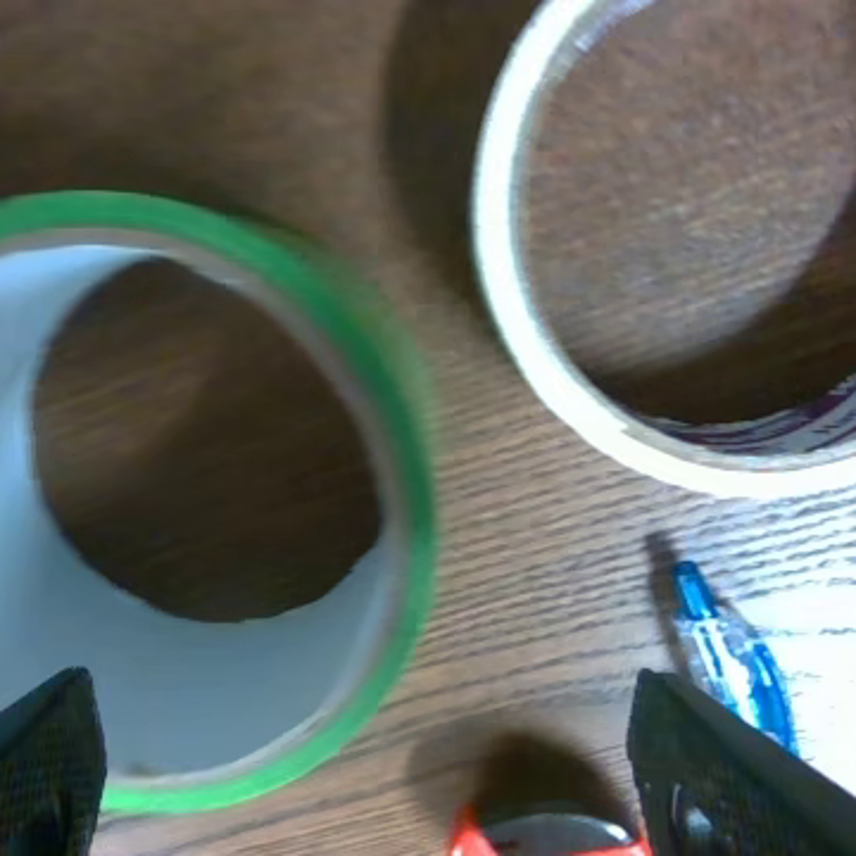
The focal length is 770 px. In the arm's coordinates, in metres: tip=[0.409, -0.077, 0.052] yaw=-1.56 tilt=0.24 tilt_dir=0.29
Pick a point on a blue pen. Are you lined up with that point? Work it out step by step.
Blue pen: pixel (735, 669)
Going straight down, the gripper lands at: (375, 664)
Offset right in the image ≈ 0.065 m
Offset up in the image ≈ -0.021 m
Image right, in the arm's axes = (cos(yaw), sin(yaw)) = (cos(-1.56), sin(-1.56)) = (0.011, -1.000)
Image up, in the arm's axes = (-sin(yaw), cos(yaw)) = (1.000, 0.011)
Move = offset right · image right + offset up · image up = 0.065 · (0.011, -1.000) + (-0.021) · (1.000, 0.011) = (-0.020, -0.065) m
Goal = tip + move = (0.409, -0.077) + (-0.020, -0.065) = (0.389, -0.142) m
Distance to move = √((-0.020)² + (-0.065)²) = 0.068 m
Lined up (within 0.02 m)? 0.068 ≥ 0.02, so no
